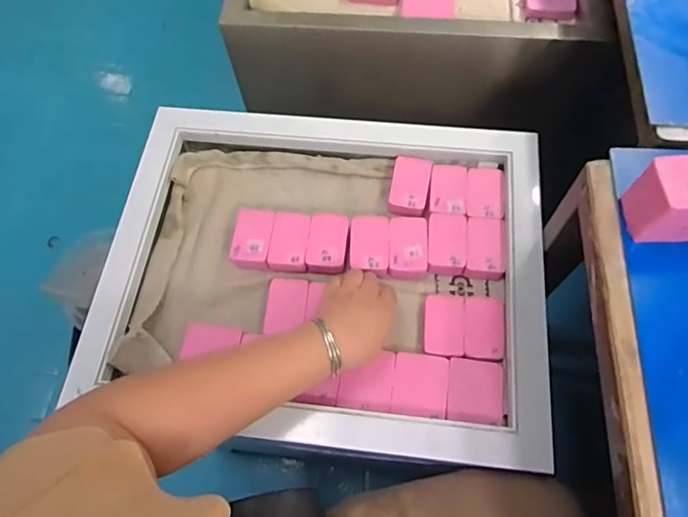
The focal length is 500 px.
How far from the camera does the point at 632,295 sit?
0.39 meters

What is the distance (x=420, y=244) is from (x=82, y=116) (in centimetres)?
130.4

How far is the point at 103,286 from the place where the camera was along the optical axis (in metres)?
0.57

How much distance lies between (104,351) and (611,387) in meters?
0.49

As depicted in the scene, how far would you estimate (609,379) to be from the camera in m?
0.39

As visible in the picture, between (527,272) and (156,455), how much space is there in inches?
16.44

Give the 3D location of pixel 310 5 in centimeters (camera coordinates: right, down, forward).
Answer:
(-4.8, -36.6, 72.1)

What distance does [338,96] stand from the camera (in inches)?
35.95

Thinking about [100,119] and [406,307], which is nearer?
[406,307]

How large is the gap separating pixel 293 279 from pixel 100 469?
1.151 ft

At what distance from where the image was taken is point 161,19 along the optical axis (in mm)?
1551

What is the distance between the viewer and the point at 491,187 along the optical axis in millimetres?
630

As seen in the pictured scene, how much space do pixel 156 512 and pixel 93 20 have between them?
68.20 inches

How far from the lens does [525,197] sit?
0.61 metres

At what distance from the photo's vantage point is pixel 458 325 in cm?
56.8

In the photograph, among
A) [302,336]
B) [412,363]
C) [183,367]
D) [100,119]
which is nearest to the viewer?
[183,367]

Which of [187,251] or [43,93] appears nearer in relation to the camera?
[187,251]

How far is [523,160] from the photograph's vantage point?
2.044 ft

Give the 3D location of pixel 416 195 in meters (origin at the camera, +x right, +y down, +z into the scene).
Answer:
(0.092, -0.080, 0.631)

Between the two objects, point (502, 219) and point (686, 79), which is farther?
point (502, 219)

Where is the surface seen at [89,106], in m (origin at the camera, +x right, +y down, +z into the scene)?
(-0.759, -0.454, 1.492)

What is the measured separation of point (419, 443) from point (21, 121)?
5.100 ft

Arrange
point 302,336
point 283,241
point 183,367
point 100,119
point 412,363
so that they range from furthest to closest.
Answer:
1. point 100,119
2. point 283,241
3. point 412,363
4. point 302,336
5. point 183,367
